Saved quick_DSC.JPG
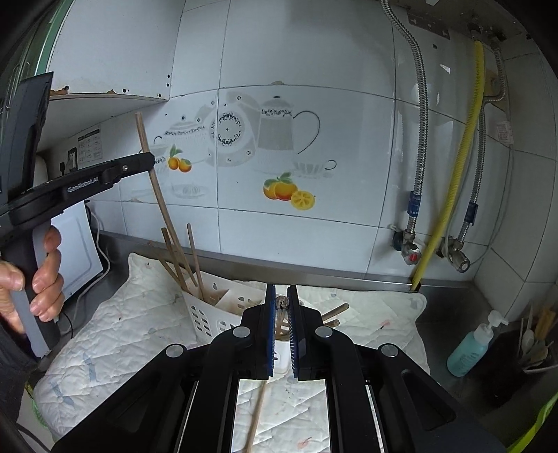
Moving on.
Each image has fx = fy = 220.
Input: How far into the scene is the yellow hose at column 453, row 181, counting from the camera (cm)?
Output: approx. 27.5 cm
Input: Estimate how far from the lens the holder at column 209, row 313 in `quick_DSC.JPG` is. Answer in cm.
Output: approx. 30.7 cm
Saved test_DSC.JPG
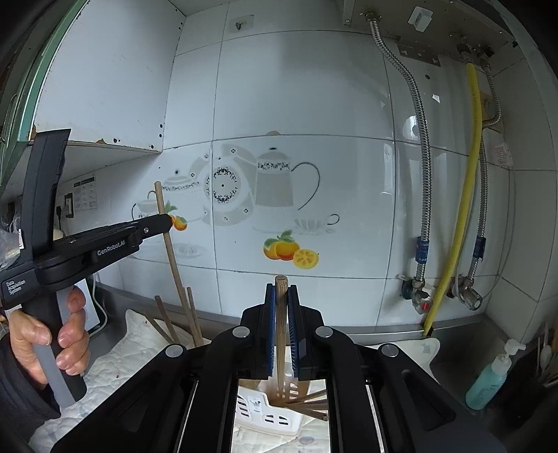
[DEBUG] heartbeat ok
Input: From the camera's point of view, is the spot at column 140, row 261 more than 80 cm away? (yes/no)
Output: no
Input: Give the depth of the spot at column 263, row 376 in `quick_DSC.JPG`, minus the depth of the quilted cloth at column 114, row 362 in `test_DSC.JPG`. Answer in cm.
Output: -27.2 cm
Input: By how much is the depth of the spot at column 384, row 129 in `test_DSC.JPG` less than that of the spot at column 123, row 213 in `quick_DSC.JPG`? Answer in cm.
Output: 20.3 cm
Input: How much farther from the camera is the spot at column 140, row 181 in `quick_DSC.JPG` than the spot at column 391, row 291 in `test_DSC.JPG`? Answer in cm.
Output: 8.5 cm
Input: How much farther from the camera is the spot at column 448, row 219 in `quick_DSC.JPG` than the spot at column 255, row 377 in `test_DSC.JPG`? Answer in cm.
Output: 25.5 cm
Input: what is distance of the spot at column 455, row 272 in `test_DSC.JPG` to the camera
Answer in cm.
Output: approx. 31.9 cm
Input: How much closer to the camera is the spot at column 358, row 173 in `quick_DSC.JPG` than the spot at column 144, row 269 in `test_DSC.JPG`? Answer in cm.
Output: 10.2 cm
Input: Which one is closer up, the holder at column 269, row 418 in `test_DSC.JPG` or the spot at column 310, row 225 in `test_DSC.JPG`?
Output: the holder at column 269, row 418 in `test_DSC.JPG`
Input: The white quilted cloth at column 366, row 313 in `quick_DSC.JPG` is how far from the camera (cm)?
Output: approx. 43.4 cm
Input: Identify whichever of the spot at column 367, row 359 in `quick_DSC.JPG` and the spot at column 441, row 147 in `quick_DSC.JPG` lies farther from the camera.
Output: the spot at column 441, row 147 in `quick_DSC.JPG`
